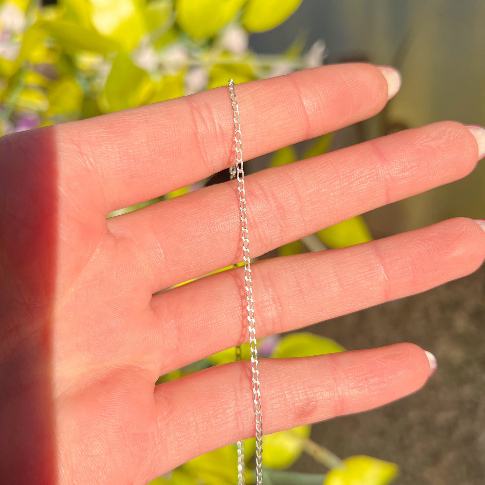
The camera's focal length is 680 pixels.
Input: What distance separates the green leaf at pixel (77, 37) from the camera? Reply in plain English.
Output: Relative to the camera, the green leaf at pixel (77, 37) sits at a depth of 219 mm.
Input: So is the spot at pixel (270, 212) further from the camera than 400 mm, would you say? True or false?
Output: false
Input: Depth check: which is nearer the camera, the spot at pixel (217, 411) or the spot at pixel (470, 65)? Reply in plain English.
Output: The spot at pixel (217, 411) and the spot at pixel (470, 65) differ in depth, and the closer of them is the spot at pixel (217, 411).
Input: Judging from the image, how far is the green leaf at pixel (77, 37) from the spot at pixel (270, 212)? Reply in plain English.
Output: The actual distance between the green leaf at pixel (77, 37) and the spot at pixel (270, 212) is close to 85 mm.
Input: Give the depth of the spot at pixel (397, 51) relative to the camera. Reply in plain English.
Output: Along the camera's viewing axis, the spot at pixel (397, 51) is 269 mm out.
